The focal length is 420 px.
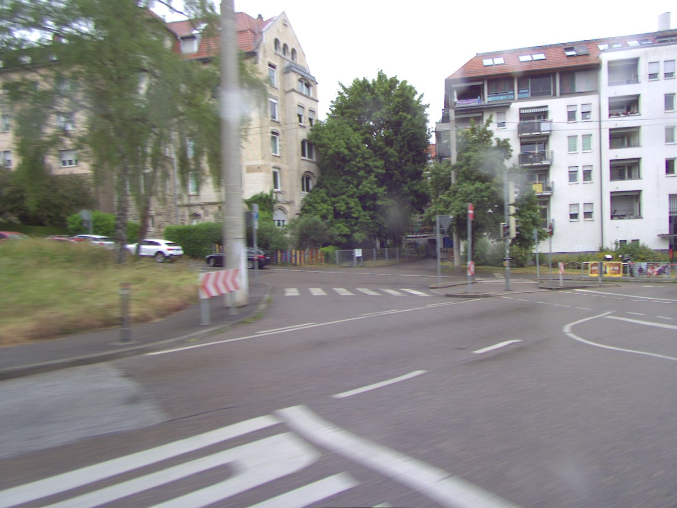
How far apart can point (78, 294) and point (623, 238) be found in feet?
138

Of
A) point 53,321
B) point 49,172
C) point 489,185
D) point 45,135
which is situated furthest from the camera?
point 489,185

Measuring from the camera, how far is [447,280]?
63.4ft

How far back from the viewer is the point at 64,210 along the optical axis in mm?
38186

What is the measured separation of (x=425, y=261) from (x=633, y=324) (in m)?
32.0

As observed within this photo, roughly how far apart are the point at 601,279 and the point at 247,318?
19.0 meters

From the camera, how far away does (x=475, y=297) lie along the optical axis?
13.0 m

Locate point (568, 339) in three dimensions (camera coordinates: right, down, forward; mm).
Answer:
(3729, 1324, 6504)

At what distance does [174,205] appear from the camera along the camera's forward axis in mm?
40506

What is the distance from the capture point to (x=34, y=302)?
7555 millimetres

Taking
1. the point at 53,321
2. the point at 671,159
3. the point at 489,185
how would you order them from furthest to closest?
the point at 671,159
the point at 489,185
the point at 53,321

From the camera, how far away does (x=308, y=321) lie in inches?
318

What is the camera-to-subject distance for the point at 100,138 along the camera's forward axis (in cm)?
1376

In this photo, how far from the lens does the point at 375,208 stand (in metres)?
42.8

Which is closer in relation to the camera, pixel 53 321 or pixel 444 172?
pixel 53 321

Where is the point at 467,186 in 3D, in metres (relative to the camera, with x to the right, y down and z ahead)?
(8.27, -4.12, 26.14)

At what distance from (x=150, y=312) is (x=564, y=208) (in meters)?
39.1

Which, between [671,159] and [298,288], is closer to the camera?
[298,288]

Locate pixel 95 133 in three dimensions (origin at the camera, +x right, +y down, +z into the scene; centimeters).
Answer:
(-741, -354, 1335)

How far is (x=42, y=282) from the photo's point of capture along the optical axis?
369 inches

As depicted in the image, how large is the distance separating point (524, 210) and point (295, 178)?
21612 mm

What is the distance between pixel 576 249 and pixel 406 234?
2992cm
